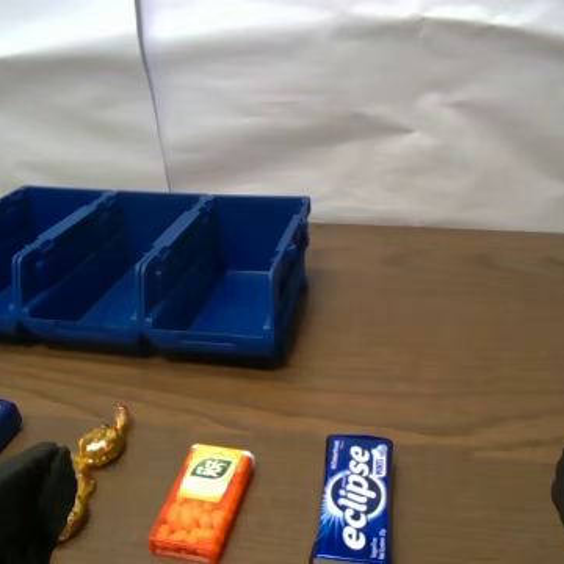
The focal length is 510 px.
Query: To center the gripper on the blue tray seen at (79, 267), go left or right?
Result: Left.
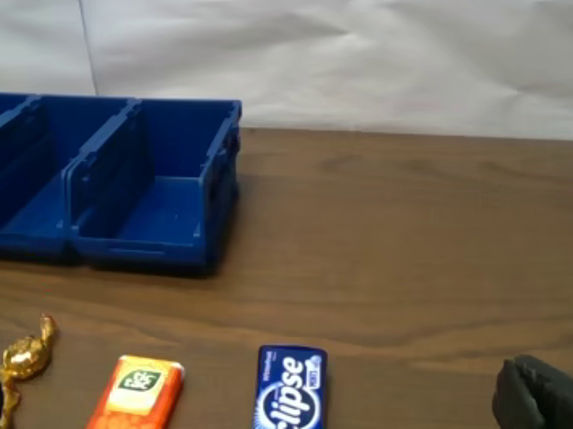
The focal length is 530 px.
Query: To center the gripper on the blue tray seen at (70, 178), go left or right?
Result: Left.
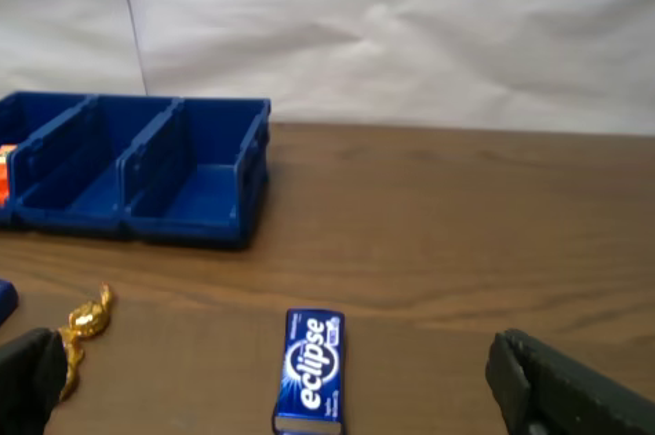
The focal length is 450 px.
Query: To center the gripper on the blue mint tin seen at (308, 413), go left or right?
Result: Right.
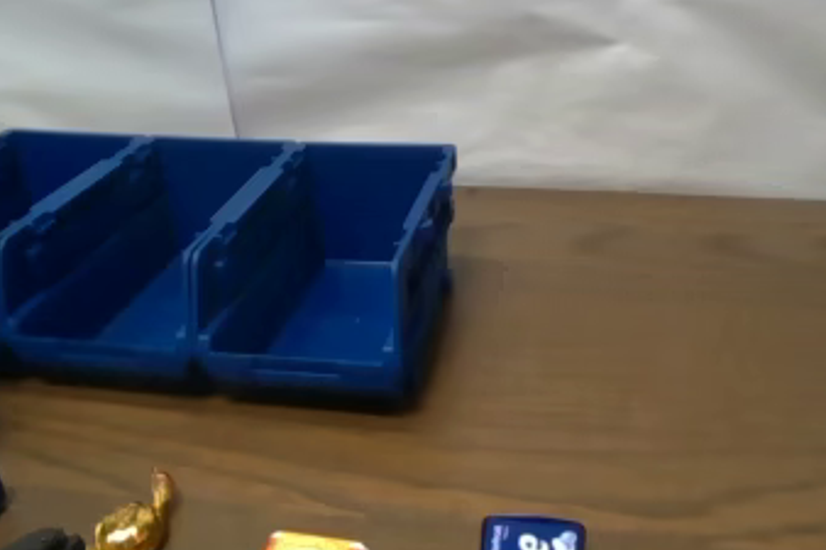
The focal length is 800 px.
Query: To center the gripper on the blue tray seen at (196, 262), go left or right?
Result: Left.
